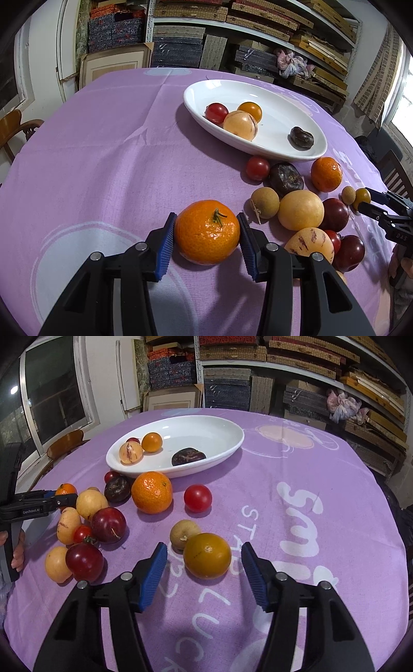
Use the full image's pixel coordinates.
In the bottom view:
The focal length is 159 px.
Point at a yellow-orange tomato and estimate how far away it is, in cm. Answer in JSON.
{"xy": [151, 441], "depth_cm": 25.6}
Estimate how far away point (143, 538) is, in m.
0.160
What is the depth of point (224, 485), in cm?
21.2
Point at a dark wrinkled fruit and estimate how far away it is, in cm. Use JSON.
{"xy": [189, 457], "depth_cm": 20.9}
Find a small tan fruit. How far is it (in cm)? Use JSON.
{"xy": [184, 534], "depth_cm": 13.7}
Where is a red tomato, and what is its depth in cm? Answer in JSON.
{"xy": [197, 498], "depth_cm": 16.5}
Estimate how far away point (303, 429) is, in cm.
40.7
